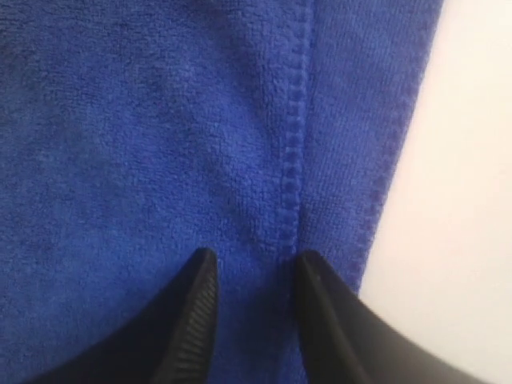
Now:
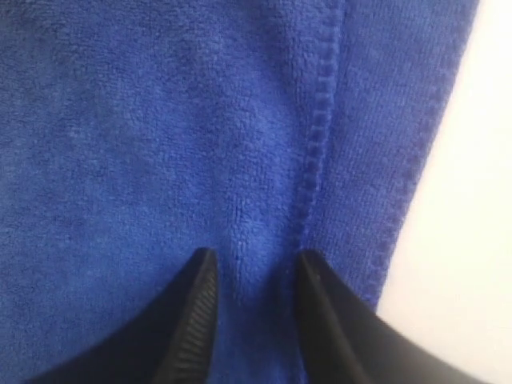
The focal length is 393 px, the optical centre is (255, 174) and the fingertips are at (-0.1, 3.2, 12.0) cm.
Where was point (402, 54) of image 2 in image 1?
[365, 82]
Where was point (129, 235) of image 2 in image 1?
[97, 259]
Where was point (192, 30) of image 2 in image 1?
[162, 58]
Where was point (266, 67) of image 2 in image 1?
[237, 93]
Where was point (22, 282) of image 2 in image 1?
out of view
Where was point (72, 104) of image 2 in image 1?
[41, 128]
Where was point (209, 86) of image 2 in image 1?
[180, 112]
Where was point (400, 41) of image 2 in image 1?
[362, 69]
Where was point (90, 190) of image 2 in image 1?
[58, 214]
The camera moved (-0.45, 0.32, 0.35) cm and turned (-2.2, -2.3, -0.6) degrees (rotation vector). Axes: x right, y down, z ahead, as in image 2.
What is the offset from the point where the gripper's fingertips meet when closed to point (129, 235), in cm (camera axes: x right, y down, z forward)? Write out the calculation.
Same point in image 1: (97, 259)
Lens distortion: small, but the parallax is too slight for a reliable depth
Estimated depth ≈ 12.3 cm
Right of the camera = (x − centre x) × depth ÷ focal length = (129 − 255) × 12.3 ÷ 393 = -3.9 cm
Down from the camera = (y − centre y) × depth ÷ focal length = (235 − 174) × 12.3 ÷ 393 = 1.9 cm
From the fingertips = (right, down, depth) − fingertips = (-3.9, 1.9, 12.3) − (-0.1, 3.2, 12.0) = (-3.8, -1.3, 0.3) cm
Is that point where the fingertips would close? maybe
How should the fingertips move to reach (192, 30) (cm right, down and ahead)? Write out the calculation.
Same point in image 1: (162, 58)
Lens distortion: small
Corrected for the turn = (162, 58) rotated by (2.2, 2.3, 0.6) degrees = (179, 42)
Disparity in x = 179 − 192 = -13 px
Pixels from centre = 179 − 255 = -76 px
Depth = (focal length × move right − pixels from centre × move ahead) ÷ disparity = (393 × (-0.45) − (-76) × 0.35) ÷ (-13) = (-176.85 − (-26.6)) ÷ (-13) = -150.25 ÷ (-13) = 11.6 cm
Right of the camera = (x − centre x) × depth ÷ focal length = (192 − 255) × 11.6 ÷ 393 = -1.9 cm
Down from the camera = (y − centre y) × depth ÷ focal length = (30 − 174) × 11.6 ÷ 393 = -4.3 cm
From the fingertips = (right, down, depth) − fingertips = (-1.9, -4.3, 11.6) − (-0.1, 3.2, 12.0) = (-1.8, -7.5, -0.4) cm
Is that point where the fingertips would close? no
